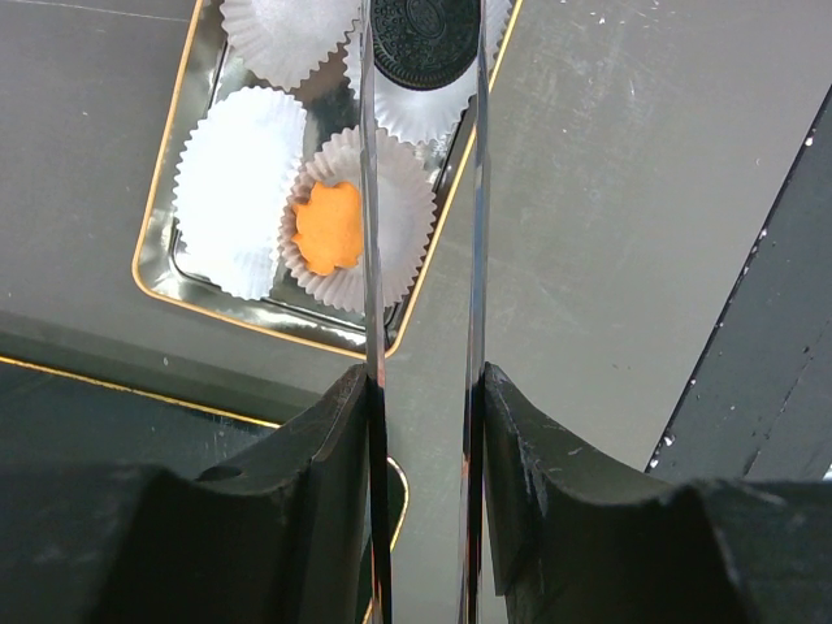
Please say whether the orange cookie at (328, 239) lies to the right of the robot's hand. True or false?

false

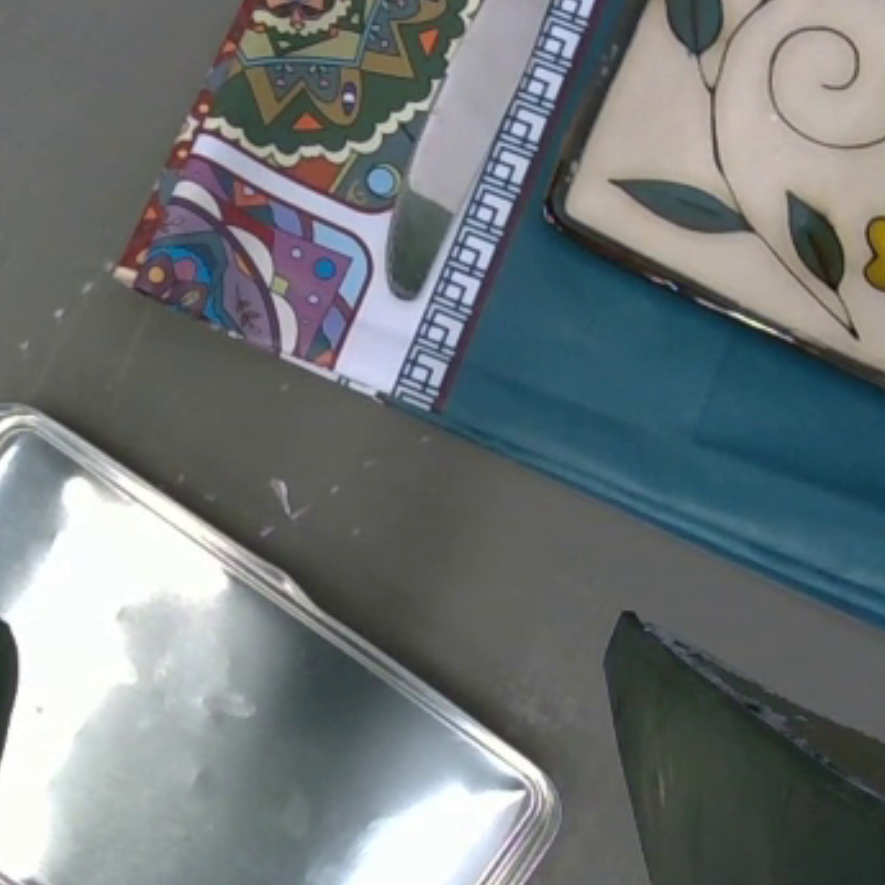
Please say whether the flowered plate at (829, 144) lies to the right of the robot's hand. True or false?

true

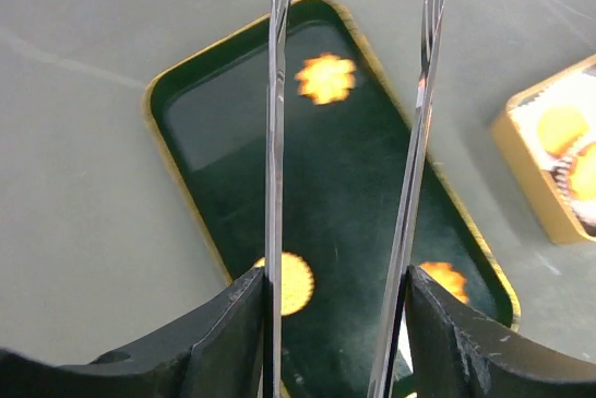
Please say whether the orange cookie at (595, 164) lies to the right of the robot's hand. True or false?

true

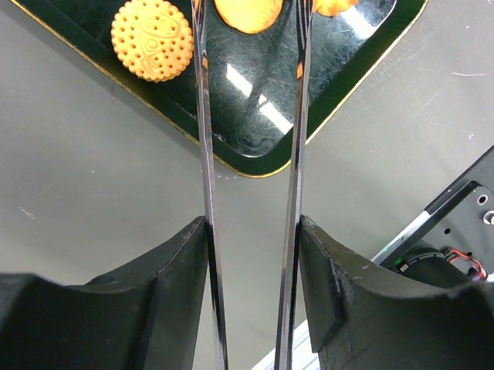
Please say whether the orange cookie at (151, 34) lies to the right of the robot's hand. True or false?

false

